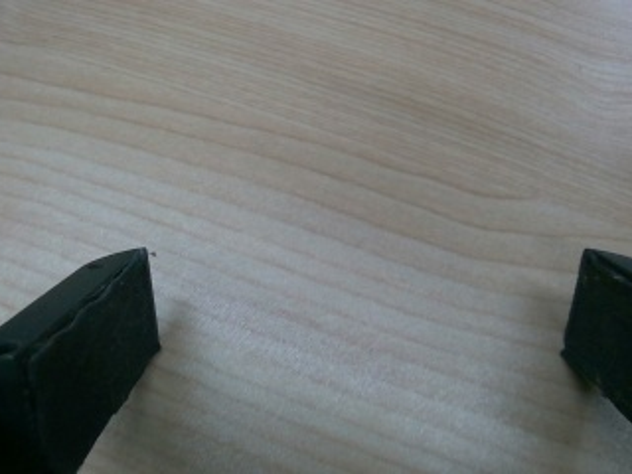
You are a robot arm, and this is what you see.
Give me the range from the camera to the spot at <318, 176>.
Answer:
I'd estimate 11.7 centimetres.
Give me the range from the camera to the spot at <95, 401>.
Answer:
I'd estimate 6.7 centimetres.
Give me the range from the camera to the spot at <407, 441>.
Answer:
I'd estimate 8.7 centimetres.
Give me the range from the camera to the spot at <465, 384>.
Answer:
I'd estimate 9.2 centimetres.
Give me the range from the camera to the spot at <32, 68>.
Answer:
I'd estimate 13.7 centimetres.
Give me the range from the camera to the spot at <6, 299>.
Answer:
I'd estimate 10.2 centimetres.
